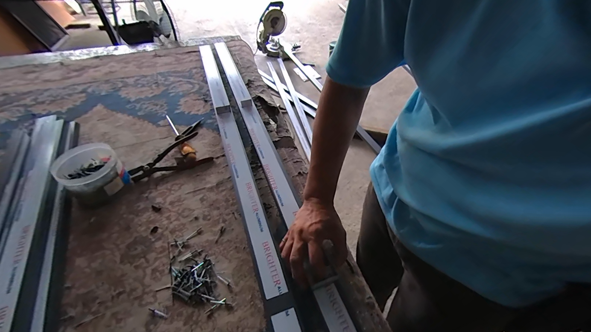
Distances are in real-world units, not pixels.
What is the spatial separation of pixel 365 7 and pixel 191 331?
51.9cm

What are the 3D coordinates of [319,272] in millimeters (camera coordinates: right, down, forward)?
(41, 182, 435)

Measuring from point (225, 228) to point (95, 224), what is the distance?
0.907 feet

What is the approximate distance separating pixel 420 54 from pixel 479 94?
0.073 m

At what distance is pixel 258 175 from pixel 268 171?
39 mm

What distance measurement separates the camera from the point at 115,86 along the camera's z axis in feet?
3.159

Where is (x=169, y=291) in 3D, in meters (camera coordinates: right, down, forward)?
(-0.219, 0.218, 0.439)

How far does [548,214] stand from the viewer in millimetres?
210

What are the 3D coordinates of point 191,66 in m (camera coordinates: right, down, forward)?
(-0.449, -0.432, 1.095)

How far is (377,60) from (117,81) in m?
1.064

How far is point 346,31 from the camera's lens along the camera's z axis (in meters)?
0.321

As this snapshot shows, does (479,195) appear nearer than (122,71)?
Yes

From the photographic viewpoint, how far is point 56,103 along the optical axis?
882mm

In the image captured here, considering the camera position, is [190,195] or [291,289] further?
[190,195]

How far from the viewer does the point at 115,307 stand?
0.425 m

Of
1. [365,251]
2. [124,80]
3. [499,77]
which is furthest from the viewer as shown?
[124,80]

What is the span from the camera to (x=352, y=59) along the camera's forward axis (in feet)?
1.129

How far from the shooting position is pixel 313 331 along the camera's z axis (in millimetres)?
398

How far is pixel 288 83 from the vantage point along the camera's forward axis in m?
2.481

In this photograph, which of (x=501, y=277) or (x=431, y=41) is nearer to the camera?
(x=431, y=41)

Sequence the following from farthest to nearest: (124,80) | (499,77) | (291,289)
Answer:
(124,80), (291,289), (499,77)

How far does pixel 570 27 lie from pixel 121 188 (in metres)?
0.727

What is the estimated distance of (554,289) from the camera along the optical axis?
0.326m
